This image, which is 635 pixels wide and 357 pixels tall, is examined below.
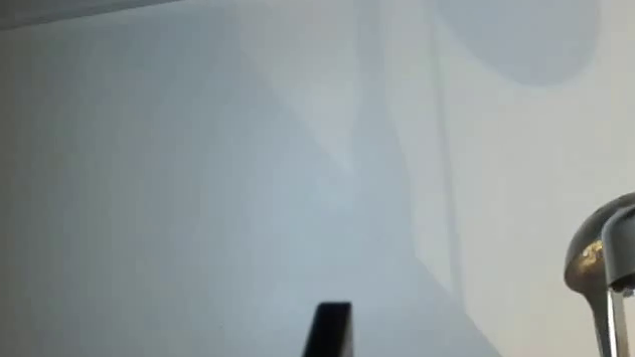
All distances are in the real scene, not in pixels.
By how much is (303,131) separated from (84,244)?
0.256m

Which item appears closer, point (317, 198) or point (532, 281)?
point (532, 281)

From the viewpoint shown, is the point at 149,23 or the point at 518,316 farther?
the point at 149,23

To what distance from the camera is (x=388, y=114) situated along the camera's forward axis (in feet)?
2.188

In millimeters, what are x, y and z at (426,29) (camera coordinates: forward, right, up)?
(670, 99, 133)

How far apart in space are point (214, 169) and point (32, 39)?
28.2 centimetres

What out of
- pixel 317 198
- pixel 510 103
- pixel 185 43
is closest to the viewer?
pixel 510 103

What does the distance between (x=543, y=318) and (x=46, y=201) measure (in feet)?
1.707

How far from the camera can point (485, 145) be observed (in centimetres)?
62.3

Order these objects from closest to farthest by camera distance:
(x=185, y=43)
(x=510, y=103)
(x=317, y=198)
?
(x=510, y=103)
(x=317, y=198)
(x=185, y=43)

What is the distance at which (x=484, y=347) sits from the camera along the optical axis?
58.0 centimetres

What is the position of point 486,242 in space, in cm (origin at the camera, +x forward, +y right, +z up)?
(60.1, 14.1, -5.3)

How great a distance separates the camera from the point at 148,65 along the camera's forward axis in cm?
78.9

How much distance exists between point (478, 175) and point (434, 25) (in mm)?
146

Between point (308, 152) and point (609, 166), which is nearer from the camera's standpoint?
point (609, 166)

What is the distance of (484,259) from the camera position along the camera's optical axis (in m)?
0.598

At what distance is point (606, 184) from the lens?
0.572 metres

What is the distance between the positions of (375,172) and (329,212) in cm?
5.6

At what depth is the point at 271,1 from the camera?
0.745 metres

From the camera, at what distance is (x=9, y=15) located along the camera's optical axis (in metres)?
0.868

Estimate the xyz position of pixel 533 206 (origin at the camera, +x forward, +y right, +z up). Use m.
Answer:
(0.593, 0.178, -0.023)

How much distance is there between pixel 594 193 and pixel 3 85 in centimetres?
63.8

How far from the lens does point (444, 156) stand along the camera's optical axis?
635 millimetres
